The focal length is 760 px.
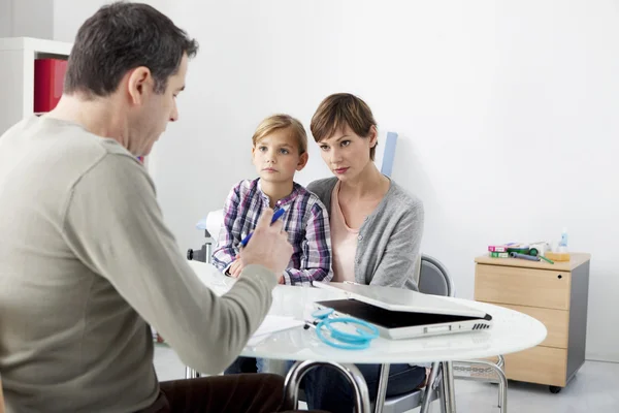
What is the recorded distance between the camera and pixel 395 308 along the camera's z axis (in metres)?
1.48

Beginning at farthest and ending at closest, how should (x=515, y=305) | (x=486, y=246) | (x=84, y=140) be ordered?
(x=486, y=246), (x=515, y=305), (x=84, y=140)

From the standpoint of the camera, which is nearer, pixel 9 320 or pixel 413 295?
pixel 9 320

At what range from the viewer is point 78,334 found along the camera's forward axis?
1100mm

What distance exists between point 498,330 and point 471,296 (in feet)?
9.13

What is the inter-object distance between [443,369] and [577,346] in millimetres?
2077

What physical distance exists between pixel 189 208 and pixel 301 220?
2.77 metres

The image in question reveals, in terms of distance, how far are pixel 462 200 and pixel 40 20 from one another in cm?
250

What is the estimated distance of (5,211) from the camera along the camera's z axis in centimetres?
108

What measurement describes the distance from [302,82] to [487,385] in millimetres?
2102

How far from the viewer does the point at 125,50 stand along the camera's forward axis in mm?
1175

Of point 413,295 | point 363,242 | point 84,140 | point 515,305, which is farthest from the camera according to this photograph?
point 515,305

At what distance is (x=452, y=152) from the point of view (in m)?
4.28

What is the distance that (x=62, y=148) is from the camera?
42.0 inches

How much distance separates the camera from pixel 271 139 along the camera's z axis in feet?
7.75

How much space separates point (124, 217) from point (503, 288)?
2.86m

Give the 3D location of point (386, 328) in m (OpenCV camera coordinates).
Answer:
(0.15, 0.24, 1.48)

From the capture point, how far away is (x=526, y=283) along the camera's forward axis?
3541 millimetres

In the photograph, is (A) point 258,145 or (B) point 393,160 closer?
(A) point 258,145

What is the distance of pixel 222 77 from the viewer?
4820mm

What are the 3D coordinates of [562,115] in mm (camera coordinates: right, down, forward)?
(1355, -488, 4047)

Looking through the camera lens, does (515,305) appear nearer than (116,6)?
No

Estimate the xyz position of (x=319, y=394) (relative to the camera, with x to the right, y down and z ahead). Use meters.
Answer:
(0.03, 0.49, 1.97)
